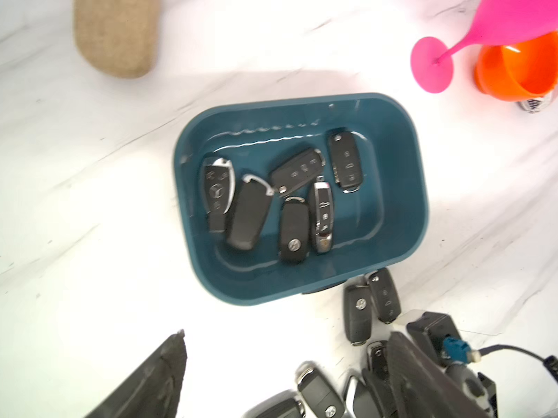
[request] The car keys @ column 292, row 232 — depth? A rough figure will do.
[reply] 10 in
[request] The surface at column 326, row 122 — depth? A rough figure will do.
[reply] 11 in
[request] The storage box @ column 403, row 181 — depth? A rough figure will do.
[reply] 11 in
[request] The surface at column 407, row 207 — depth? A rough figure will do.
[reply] 10 in
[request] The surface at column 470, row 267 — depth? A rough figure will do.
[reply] 14 in
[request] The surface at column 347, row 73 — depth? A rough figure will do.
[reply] 12 in
